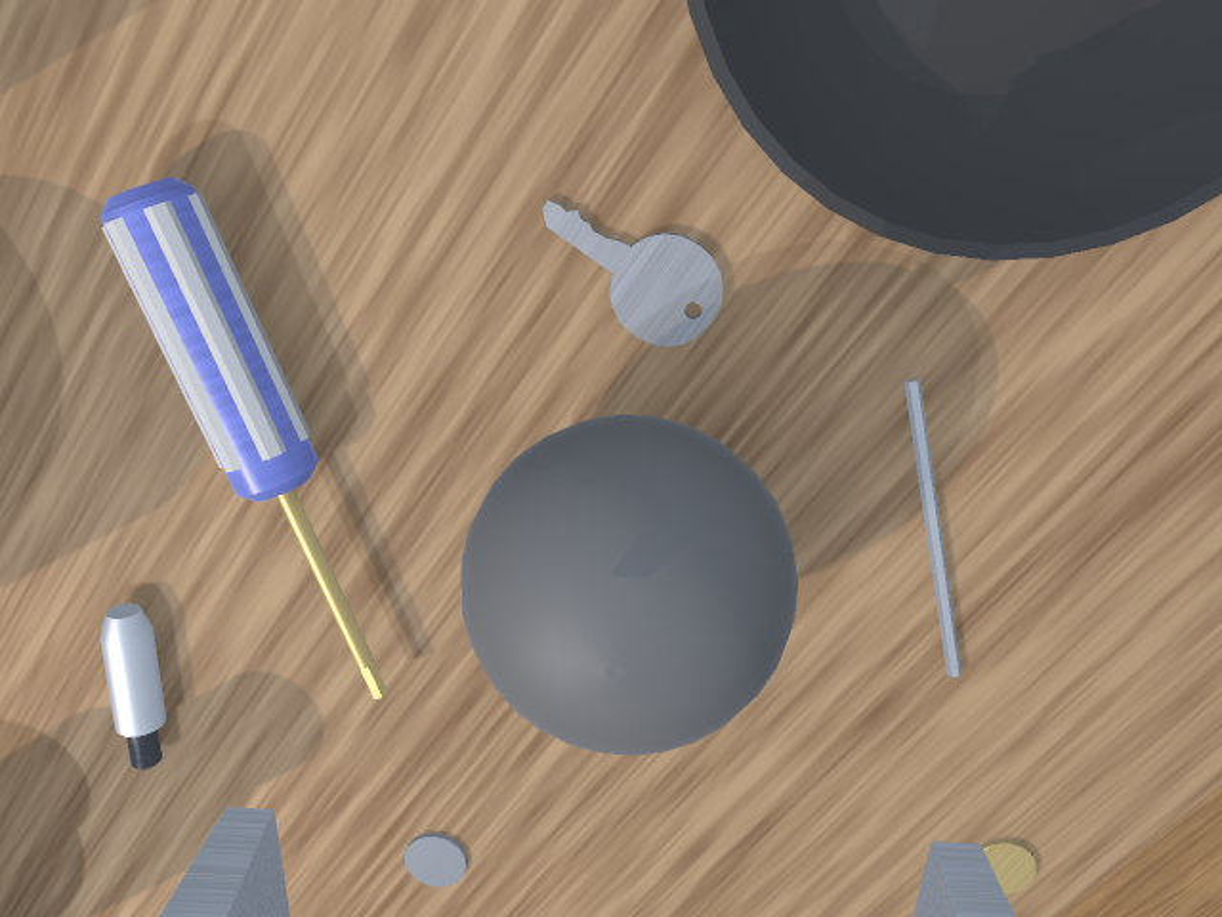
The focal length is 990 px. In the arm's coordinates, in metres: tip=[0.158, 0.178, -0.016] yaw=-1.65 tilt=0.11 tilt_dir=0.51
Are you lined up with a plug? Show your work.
Plug: pixel (134, 682)
Spot straight below the gripper: (623, 693)
Offset right in the picture ≈ -0.136 m
Offset up in the picture ≈ -0.051 m
Picture right, in the arm's axes = (cos(yaw), sin(yaw)) = (cos(-1.65), sin(-1.65)) = (-0.079, -0.997)
Picture up, in the arm's axes = (-sin(yaw), cos(yaw)) = (0.997, -0.079)
Move = offset right × picture right + offset up × picture up = -0.136 × (-0.079, -0.997) + (-0.051) × (0.997, -0.079) = (-0.040, 0.140) m
Goal = tip + move = (0.158, 0.178) + (-0.040, 0.140) = (0.118, 0.318) m
Length of the move = √((-0.040)² + 0.140²) = 0.146 m
Lined up (within 0.02 m)? 0.146 ≥ 0.02, so no
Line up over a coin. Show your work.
Coin: pixel (436, 860)
Spot straight below the gripper: (623, 693)
Offset right in the picture ≈ -0.056 m
Offset up in the picture ≈ -0.112 m
Picture right, in the arm's axes = (cos(yaw), sin(yaw)) = (cos(-1.65), sin(-1.65)) = (-0.079, -0.997)
Picture up, in the arm's axes = (-sin(yaw), cos(yaw)) = (0.997, -0.079)
Move = offset right × picture right + offset up × picture up = -0.056 × (-0.079, -0.997) + (-0.112) × (0.997, -0.079) = (-0.107, 0.065) m
Goal = tip + move = (0.158, 0.178) + (-0.107, 0.065) = (0.051, 0.243) m
Length of the move = √((-0.107)² + 0.065²) = 0.125 m
Lined up before the move (within 0.02 m)? 0.125 ≥ 0.02, so no
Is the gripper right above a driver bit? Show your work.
Driver bit: pixel (932, 524)
Spot straight below the gripper: (623, 693)
Offset right in the picture ≈ 0.071 m
Offset up in the picture ≈ 0.010 m
Picture right, in the arm's axes = (cos(yaw), sin(yaw)) = (cos(-1.65), sin(-1.65)) = (-0.079, -0.997)
Picture up, in the arm's axes = (-sin(yaw), cos(yaw)) = (0.997, -0.079)
Move = offset right × picture right + offset up × picture up = 0.071 × (-0.079, -0.997) + 0.010 × (0.997, -0.079) = (0.004, -0.072) m
Goal = tip + move = (0.158, 0.178) + (0.004, -0.072) = (0.162, 0.106) m
Length of the move = √(0.004² + (-0.072)²) = 0.072 m
Lined up (within 0.02 m)? 0.072 ≥ 0.02, so no
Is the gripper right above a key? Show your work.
Key: pixel (650, 277)
Spot straight below the gripper: (623, 693)
Offset right in the picture ≈ -0.001 m
Offset up in the picture ≈ 0.067 m
Picture right, in the arm's axes = (cos(yaw), sin(yaw)) = (cos(-1.65), sin(-1.65)) = (-0.079, -0.997)
Picture up, in the arm's axes = (-sin(yaw), cos(yaw)) = (0.997, -0.079)
Move = offset right × picture right + offset up × picture up = -0.001 × (-0.079, -0.997) + 0.067 × (0.997, -0.079) = (0.067, -0.004) m
Goal = tip + move = (0.158, 0.178) + (0.067, -0.004) = (0.225, 0.174) m
Length of the move = √(0.067² + (-0.004)²) = 0.067 m
Lined up (within 0.02 m)? 0.067 ≥ 0.02, so no
